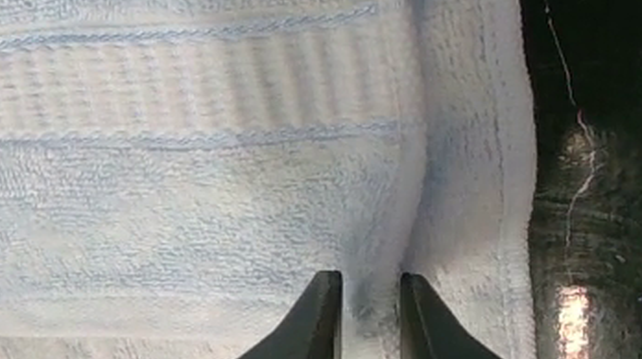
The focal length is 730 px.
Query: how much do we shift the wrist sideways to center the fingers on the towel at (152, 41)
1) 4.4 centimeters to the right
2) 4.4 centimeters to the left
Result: 2
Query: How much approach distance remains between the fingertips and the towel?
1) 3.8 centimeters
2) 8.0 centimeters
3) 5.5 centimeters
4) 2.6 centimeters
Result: 1
